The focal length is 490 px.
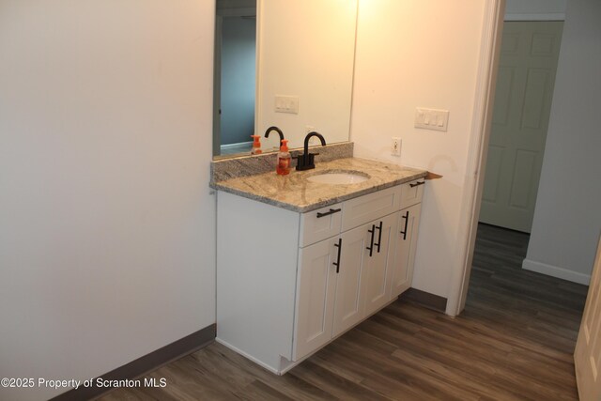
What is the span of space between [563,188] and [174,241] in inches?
110

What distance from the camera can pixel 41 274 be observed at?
177cm

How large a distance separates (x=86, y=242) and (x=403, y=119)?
189cm

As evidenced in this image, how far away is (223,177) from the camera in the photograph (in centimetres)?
235

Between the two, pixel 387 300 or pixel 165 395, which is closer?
pixel 165 395

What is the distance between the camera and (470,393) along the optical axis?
7.31ft

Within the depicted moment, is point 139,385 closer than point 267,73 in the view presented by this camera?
Yes

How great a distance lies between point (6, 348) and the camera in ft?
5.68

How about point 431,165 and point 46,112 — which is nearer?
point 46,112

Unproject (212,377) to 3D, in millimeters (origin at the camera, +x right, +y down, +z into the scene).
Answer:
(-404, 813, 2250)

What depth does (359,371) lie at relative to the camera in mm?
2346

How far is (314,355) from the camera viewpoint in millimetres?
2463

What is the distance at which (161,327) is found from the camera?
2.27 meters

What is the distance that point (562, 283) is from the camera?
3.56 m

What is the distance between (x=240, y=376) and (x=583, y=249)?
267 centimetres

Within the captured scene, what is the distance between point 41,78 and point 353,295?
5.58ft

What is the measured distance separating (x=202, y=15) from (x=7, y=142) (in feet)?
3.14

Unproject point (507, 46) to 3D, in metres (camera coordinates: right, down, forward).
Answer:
(1.89, -1.41, 4.46)

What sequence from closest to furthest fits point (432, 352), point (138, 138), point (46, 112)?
point (46, 112) < point (138, 138) < point (432, 352)

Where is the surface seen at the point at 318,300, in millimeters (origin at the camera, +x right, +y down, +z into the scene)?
(85, 461, 2262)

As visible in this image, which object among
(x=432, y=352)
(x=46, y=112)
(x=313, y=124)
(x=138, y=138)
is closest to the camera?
(x=46, y=112)

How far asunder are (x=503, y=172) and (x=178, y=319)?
353cm

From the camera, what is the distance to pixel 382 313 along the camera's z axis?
9.70 ft
